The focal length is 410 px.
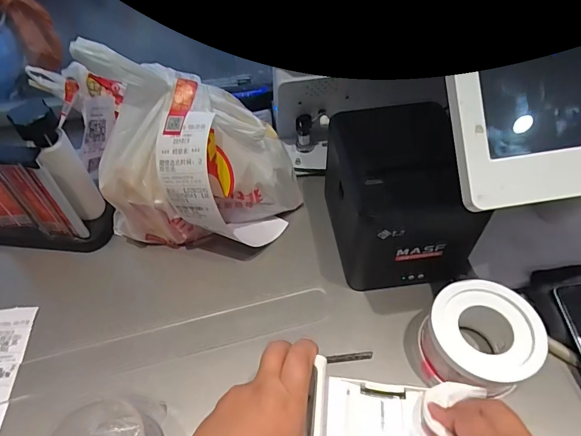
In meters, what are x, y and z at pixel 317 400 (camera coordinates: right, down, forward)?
(0.020, 0.133, 0.302)

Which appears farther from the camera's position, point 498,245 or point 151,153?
point 498,245

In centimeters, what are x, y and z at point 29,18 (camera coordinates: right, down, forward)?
(-138.1, -105.8, 211.2)

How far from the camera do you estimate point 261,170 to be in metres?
0.438

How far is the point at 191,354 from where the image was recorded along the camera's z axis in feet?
1.340

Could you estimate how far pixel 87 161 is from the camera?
19.27 inches

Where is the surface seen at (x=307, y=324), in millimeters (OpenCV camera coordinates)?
(17, 109, 423)

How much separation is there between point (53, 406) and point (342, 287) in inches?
12.15

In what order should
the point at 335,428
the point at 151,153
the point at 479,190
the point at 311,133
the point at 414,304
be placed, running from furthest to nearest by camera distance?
the point at 311,133 → the point at 414,304 → the point at 151,153 → the point at 335,428 → the point at 479,190

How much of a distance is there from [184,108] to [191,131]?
33 mm

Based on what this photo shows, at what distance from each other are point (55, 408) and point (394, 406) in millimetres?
314

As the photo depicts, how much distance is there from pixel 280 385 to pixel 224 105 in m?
0.273

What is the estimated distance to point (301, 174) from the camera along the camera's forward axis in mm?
550

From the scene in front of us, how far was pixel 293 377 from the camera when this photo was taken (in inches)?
11.55

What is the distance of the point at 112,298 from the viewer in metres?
0.517

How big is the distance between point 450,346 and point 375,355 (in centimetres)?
7.8

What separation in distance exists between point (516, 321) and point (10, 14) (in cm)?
256.7

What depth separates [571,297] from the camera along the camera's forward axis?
404 mm

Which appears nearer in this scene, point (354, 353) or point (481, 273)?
point (354, 353)

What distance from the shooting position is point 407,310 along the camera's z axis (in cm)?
43.3

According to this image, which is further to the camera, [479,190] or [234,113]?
[234,113]

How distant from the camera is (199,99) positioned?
0.399m

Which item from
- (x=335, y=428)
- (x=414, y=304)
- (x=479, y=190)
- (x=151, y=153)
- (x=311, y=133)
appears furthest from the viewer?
(x=311, y=133)
